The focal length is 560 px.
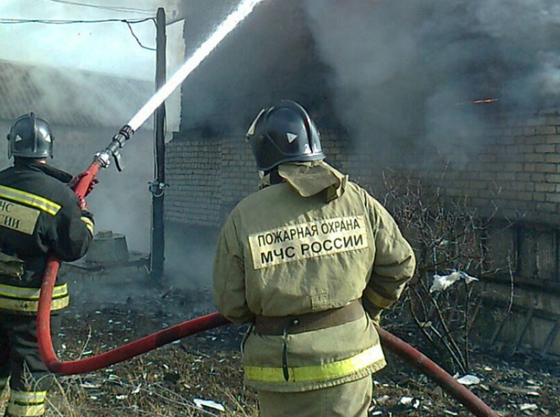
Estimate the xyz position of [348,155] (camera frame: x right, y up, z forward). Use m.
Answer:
(0.89, 0.69, 7.18)

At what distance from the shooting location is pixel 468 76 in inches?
244

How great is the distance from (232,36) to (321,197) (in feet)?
27.4

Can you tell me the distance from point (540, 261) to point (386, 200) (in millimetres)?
1547

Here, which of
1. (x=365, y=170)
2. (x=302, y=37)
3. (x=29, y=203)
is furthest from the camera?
(x=302, y=37)

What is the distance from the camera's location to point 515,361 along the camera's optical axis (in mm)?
4910

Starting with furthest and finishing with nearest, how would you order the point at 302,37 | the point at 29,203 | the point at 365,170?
1. the point at 302,37
2. the point at 365,170
3. the point at 29,203

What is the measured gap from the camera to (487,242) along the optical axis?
222 inches

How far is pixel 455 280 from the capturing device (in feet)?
15.7

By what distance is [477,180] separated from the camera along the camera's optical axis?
5832mm

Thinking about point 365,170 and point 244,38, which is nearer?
point 365,170

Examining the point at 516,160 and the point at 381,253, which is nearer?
the point at 381,253

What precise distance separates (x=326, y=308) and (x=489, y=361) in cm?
331

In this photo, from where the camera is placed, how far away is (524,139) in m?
5.42

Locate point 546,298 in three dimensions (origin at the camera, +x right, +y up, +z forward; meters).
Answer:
(2.46, -0.83, 5.14)

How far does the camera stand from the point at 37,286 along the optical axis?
3.52 meters

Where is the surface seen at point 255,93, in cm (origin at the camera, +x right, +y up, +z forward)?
(-41, 190, 927)

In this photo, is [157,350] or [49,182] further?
[157,350]

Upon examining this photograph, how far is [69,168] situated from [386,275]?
20233 mm

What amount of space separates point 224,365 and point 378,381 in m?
1.38

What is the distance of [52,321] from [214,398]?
55.6 inches

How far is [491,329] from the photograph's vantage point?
5480 millimetres

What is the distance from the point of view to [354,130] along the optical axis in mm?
7207
